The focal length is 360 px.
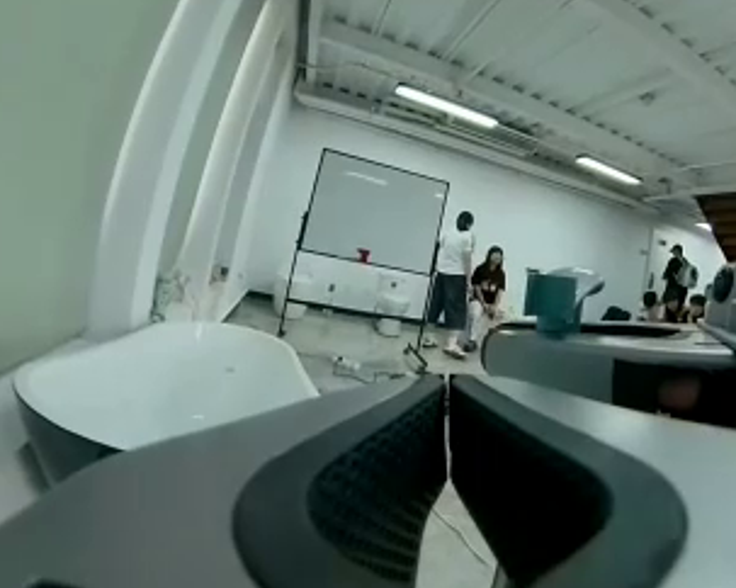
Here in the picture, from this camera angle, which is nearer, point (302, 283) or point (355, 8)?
point (355, 8)

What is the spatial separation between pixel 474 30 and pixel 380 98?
1727 mm

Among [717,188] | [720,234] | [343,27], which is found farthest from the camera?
[720,234]

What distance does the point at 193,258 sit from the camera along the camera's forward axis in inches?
91.64

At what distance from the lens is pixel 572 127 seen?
3.402 m

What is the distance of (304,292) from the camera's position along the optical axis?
4.530 metres

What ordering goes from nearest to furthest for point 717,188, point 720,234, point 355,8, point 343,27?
point 355,8 → point 343,27 → point 717,188 → point 720,234

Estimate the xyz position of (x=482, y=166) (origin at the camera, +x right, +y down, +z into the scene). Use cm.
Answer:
(136.7, -152.6, 412.2)

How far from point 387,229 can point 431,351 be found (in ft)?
4.868

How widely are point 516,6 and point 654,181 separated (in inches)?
129.92

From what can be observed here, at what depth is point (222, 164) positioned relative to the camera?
228.0cm

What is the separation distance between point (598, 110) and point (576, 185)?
1141mm

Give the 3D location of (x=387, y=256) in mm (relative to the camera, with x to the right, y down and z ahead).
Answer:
(170, -336, 3358)

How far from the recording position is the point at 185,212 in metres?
2.189

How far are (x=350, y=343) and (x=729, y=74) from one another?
168.73 inches

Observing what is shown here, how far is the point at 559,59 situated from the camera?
2.440 meters

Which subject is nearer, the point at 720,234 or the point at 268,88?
the point at 268,88

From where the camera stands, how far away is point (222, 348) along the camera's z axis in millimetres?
1717

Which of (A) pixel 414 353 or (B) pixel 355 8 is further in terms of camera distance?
(A) pixel 414 353

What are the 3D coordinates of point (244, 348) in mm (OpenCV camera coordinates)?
(-567, 259, 1747)

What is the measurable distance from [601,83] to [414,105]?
2129mm

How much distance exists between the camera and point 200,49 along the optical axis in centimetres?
121.9

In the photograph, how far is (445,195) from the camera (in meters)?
3.315
